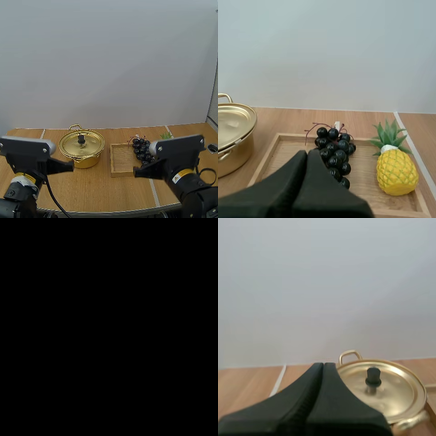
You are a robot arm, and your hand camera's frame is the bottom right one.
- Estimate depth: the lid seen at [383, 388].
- 28.6 cm.
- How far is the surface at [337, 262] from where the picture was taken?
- 42.3 cm.
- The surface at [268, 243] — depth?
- 41.7 cm.
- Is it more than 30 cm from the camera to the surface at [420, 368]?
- Yes.
